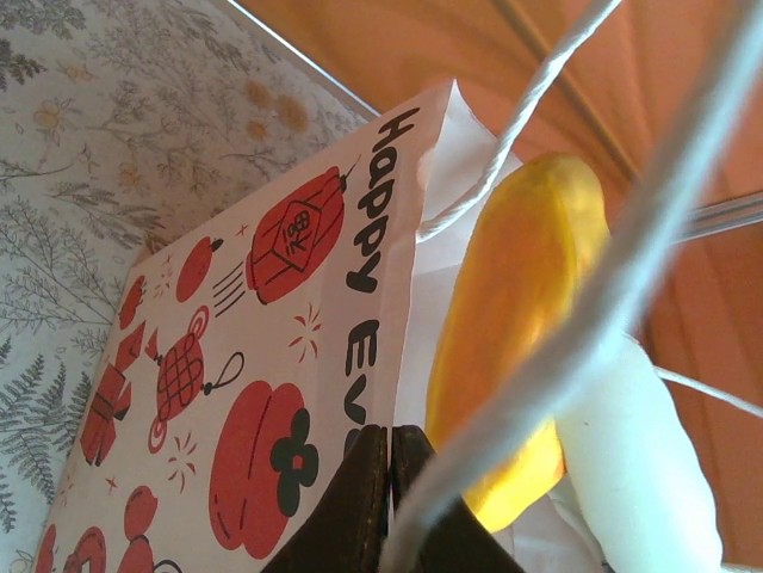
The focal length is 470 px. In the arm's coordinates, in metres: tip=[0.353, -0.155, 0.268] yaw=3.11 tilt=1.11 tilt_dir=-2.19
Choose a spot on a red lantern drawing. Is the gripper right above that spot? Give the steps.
Red lantern drawing: at (266, 460)
Going straight down, the gripper lands at: (46, 462)
Offset right in the picture ≈ 0.011 m
Offset up in the picture ≈ -0.002 m
Picture right, in the arm's axes = (cos(yaw), sin(yaw)) = (cos(3.11), sin(3.11)) = (-1.000, 0.032)
Picture up, in the arm's axes = (-sin(yaw), cos(yaw)) = (-0.032, -1.000)
Move = offset right × picture right + offset up × picture up = 0.011 × (-1.000, 0.032) + (-0.002) × (-0.032, -1.000) = (-0.011, 0.002) m
Goal = tip + move = (0.353, -0.155) + (-0.011, 0.002) = (0.342, -0.153) m
Distance to move = √((-0.011)² + 0.002²) = 0.011 m
Lined up (within 0.02 m)? 0.011 < 0.02, so yes
